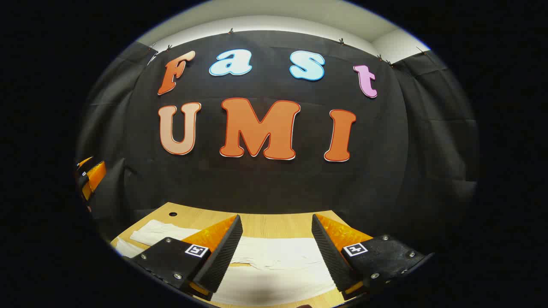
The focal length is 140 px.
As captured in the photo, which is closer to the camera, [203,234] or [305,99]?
[203,234]

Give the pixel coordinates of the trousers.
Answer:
(278,267)

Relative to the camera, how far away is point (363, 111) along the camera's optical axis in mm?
607

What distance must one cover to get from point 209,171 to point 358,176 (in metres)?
0.795

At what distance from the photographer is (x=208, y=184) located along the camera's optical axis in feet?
2.004

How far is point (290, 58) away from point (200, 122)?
1.836ft

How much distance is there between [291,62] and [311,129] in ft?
1.319

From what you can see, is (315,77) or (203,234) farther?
(315,77)

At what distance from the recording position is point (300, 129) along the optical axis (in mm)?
585

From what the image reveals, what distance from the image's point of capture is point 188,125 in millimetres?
529

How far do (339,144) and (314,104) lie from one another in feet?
0.812

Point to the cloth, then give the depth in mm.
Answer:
[274,184], 637 mm

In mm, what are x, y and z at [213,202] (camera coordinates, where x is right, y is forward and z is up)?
(-327, 642, -274)

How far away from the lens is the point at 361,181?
2.242 feet

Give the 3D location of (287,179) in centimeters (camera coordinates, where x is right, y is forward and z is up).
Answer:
(5.7, 63.5, -11.5)

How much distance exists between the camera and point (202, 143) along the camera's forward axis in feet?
1.827

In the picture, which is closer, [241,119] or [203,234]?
[203,234]

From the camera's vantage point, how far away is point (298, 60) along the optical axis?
51.8 cm

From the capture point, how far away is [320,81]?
0.551 m
